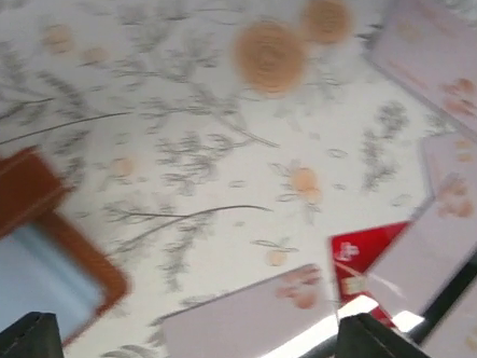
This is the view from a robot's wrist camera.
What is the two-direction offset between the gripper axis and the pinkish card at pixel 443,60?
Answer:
Shift 0.137 metres to the right and 0.017 metres up.
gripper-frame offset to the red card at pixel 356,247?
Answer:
Using the gripper's own axes, the move from the fingertips to the red card at pixel 356,247 is 0.083 metres to the right, 0.069 metres down and 0.135 metres forward.
